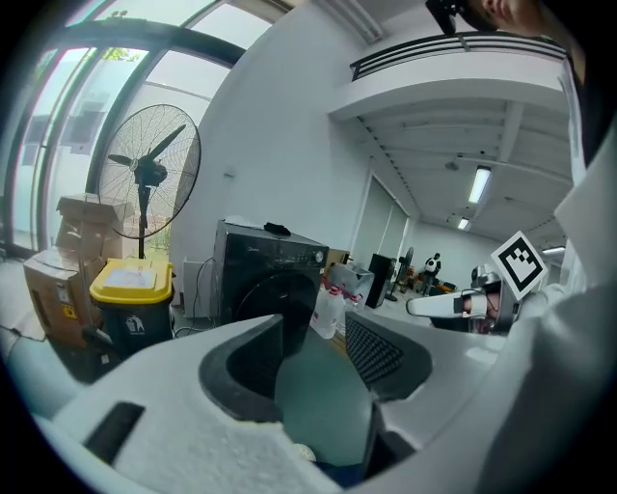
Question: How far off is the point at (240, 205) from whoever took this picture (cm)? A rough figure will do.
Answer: Around 119 centimetres

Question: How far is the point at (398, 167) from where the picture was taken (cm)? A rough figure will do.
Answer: Around 255 centimetres

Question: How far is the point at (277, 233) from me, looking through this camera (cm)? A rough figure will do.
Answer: Around 93 centimetres

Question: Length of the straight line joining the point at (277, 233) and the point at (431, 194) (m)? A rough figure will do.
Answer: Around 4.05 metres

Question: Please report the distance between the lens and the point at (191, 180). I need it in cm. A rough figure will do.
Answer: Around 59 centimetres

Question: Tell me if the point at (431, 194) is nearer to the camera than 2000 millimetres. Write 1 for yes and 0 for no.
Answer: 0

